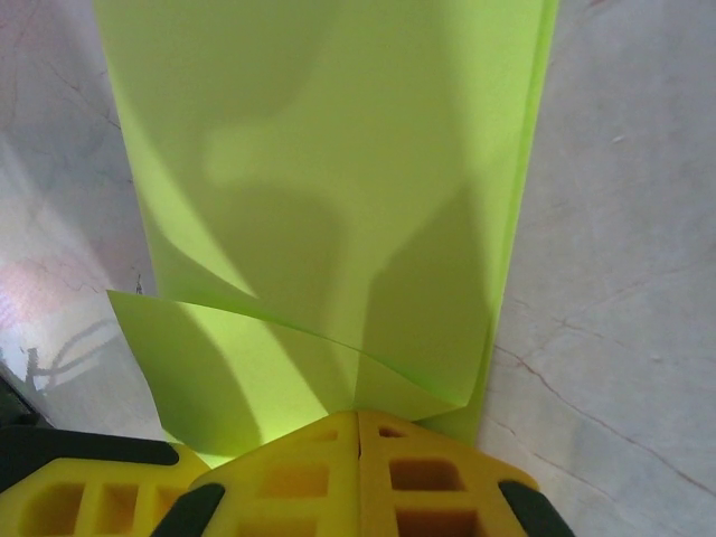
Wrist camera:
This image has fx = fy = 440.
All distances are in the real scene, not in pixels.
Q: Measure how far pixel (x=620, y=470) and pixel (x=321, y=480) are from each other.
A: 4cm
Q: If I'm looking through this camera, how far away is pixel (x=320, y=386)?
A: 10cm
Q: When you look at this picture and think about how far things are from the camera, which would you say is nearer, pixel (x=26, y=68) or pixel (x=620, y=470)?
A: Pixel (x=620, y=470)
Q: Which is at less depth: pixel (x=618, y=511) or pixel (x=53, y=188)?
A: Pixel (x=618, y=511)
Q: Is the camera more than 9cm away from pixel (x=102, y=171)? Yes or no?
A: Yes
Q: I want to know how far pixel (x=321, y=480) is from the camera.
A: 7cm
